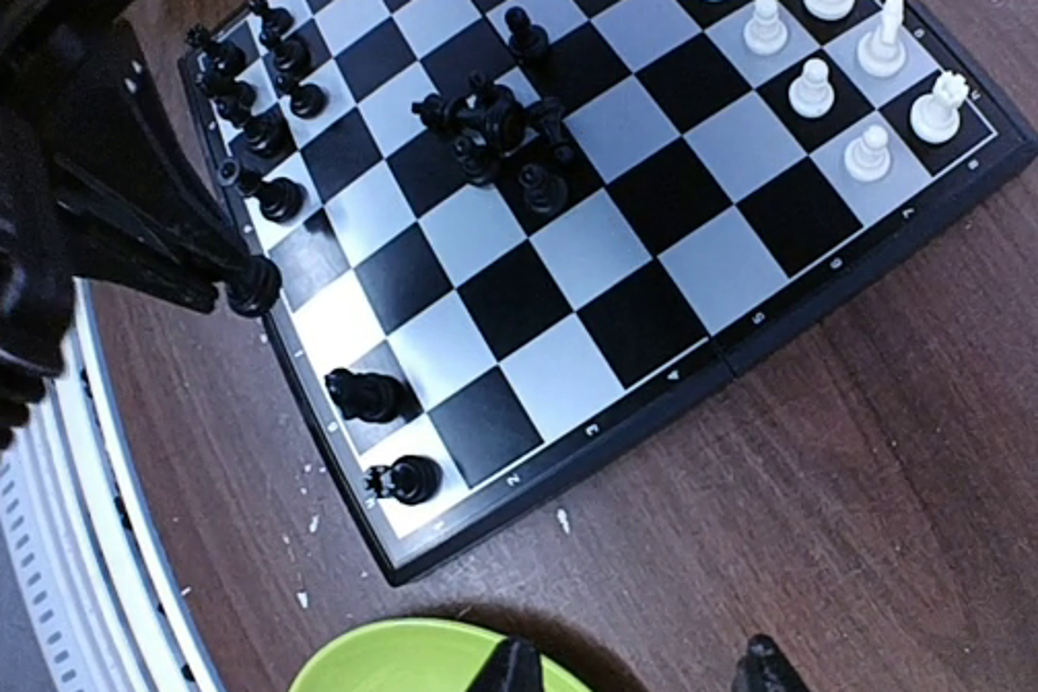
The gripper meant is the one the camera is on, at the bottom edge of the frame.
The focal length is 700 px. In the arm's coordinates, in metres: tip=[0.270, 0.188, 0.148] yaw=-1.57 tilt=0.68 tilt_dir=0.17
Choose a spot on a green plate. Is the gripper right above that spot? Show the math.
Green plate: pixel (377, 690)
Where the gripper would land: (691, 559)
Offset right in the picture ≈ -0.117 m
Offset up in the picture ≈ -0.056 m
Picture right, in the arm's axes = (cos(yaw), sin(yaw)) = (cos(-1.57), sin(-1.57)) = (0.001, -1.000)
Picture up, in the arm's axes = (-sin(yaw), cos(yaw)) = (1.000, 0.001)
Move = offset right × picture right + offset up × picture up = -0.117 × (0.001, -1.000) + (-0.056) × (1.000, 0.001) = (-0.056, 0.117) m
Goal = tip + move = (0.270, 0.188) + (-0.056, 0.117) = (0.214, 0.305) m
Length of the move = √((-0.056)² + 0.117²) = 0.130 m
Lined up (within 0.02 m)? 0.130 ≥ 0.02, so no
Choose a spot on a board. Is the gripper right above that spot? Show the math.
Board: pixel (546, 338)
Where the gripper would land: (691, 559)
Offset right in the picture ≈ -0.045 m
Offset up in the picture ≈ 0.075 m
Picture right, in the arm's axes = (cos(yaw), sin(yaw)) = (cos(-1.57), sin(-1.57)) = (0.001, -1.000)
Picture up, in the arm's axes = (-sin(yaw), cos(yaw)) = (1.000, 0.001)
Move = offset right × picture right + offset up × picture up = -0.045 × (0.001, -1.000) + 0.075 × (1.000, 0.001) = (0.075, 0.045) m
Goal = tip + move = (0.270, 0.188) + (0.075, 0.045) = (0.345, 0.233) m
Length of the move = √(0.075² + 0.045²) = 0.087 m
Lined up (within 0.02 m)? 0.087 ≥ 0.02, so no
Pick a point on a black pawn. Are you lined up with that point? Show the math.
Black pawn: pixel (281, 196)
Where the gripper would land: (691, 559)
Offset right in the picture ≈ -0.154 m
Offset up in the picture ≈ 0.134 m
Picture right, in the arm's axes = (cos(yaw), sin(yaw)) = (cos(-1.57), sin(-1.57)) = (0.001, -1.000)
Picture up, in the arm's axes = (-sin(yaw), cos(yaw)) = (1.000, 0.001)
Move = offset right × picture right + offset up × picture up = -0.154 × (0.001, -1.000) + 0.134 × (1.000, 0.001) = (0.134, 0.154) m
Goal = tip + move = (0.270, 0.188) + (0.134, 0.154) = (0.404, 0.342) m
Length of the move = √(0.134² + 0.154²) = 0.204 m
Lined up (within 0.02 m)? 0.204 ≥ 0.02, so no
